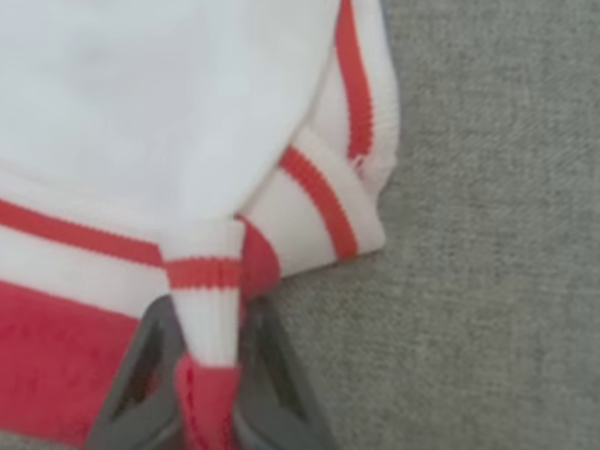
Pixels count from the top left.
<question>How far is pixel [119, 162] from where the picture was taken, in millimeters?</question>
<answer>Around 103 millimeters</answer>
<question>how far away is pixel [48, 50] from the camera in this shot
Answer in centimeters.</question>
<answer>Around 10.9 centimeters</answer>
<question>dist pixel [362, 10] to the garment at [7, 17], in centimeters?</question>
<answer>Around 5.9 centimeters</answer>
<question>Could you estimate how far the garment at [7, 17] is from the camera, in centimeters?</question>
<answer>Around 11.1 centimeters</answer>
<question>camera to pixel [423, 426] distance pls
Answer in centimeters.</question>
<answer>Around 9.4 centimeters</answer>
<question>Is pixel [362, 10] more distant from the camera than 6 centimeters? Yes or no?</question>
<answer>Yes</answer>
